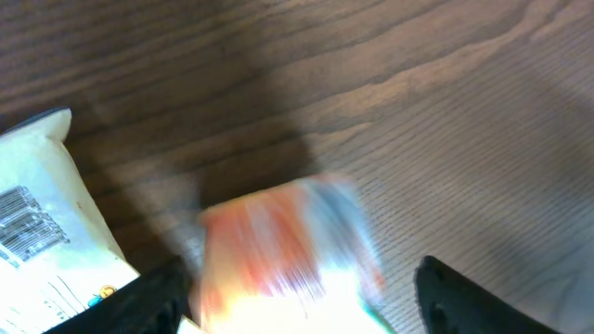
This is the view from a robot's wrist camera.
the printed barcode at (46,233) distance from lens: 4.1 inches
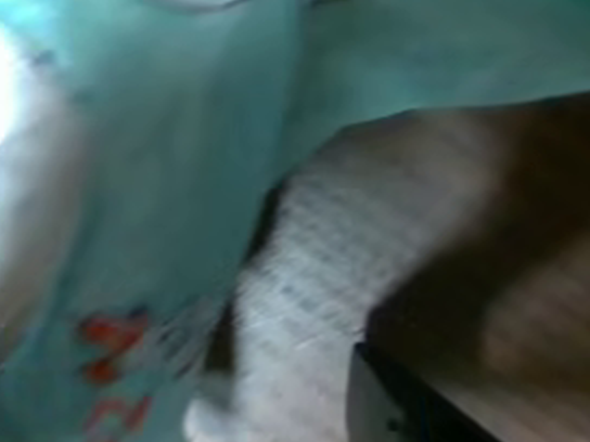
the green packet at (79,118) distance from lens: 2.6 inches
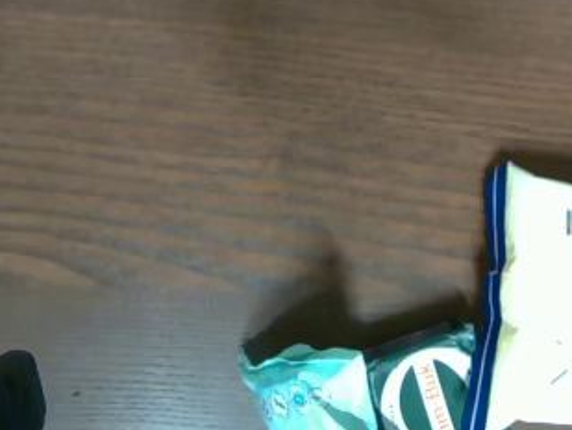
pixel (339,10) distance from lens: 12.7 inches
